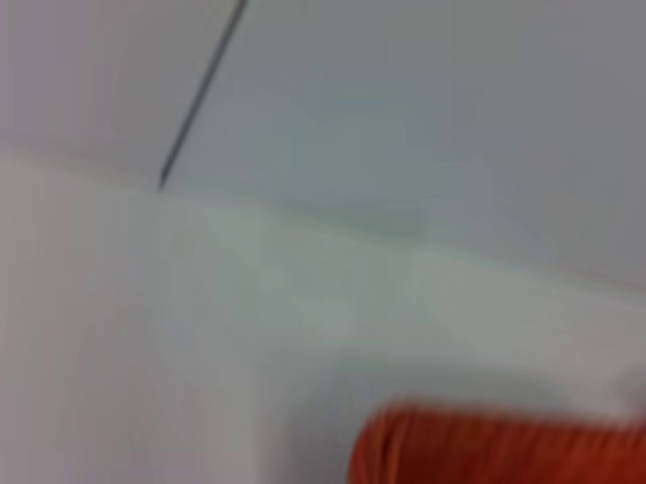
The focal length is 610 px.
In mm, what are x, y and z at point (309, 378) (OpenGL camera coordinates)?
(-4, -75, -346)

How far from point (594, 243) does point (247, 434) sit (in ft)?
1.05

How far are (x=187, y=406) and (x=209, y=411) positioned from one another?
0.01 m

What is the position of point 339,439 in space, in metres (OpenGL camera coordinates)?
(0.012, -0.104, -0.330)

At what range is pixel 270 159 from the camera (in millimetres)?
353

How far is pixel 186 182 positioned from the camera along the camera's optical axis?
0.36 m

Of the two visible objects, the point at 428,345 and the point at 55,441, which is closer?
the point at 55,441

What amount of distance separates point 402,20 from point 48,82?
17.3cm

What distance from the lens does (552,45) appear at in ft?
1.11

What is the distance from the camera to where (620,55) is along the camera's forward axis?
0.35 metres

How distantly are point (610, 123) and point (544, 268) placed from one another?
5.62 inches

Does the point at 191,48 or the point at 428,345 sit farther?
the point at 428,345

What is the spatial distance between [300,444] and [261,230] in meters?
0.14

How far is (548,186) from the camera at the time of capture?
16.62 inches

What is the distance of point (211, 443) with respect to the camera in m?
0.30

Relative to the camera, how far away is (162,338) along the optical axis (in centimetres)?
32.2

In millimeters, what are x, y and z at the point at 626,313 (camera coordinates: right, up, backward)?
(275, -61, -551)

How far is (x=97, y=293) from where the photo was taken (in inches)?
12.64

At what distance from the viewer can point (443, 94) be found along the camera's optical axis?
13.57 inches

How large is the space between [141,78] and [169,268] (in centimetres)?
10.7
